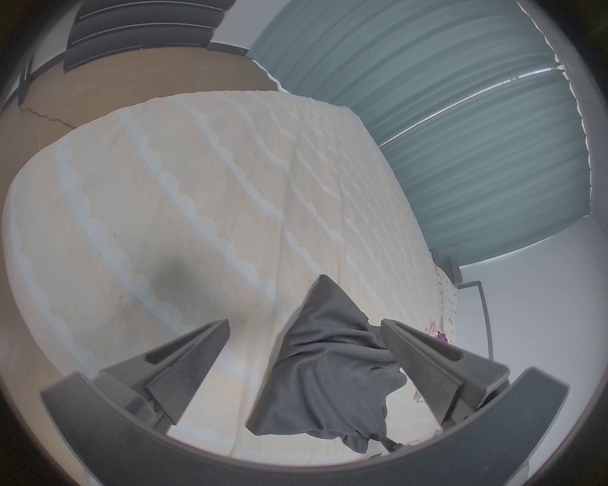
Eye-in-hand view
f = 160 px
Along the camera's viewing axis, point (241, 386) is 11.1 cm out.
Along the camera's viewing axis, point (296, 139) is 28.3 cm out.
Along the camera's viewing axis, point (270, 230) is 18.7 cm out.
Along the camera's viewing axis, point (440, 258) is 165.8 cm out.
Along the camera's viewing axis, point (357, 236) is 32.8 cm out.
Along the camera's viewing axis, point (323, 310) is 18.6 cm out.
